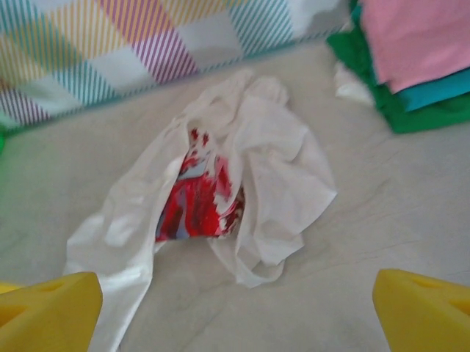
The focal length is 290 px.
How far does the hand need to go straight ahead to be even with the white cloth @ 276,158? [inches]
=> It's 10.7in.
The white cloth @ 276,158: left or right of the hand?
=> Right, as far as I can tell.
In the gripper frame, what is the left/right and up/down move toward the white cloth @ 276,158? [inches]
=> Shift 2.1in right and 2.7in down.
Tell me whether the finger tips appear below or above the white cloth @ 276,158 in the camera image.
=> The finger tips appear below the white cloth @ 276,158 in the camera image.
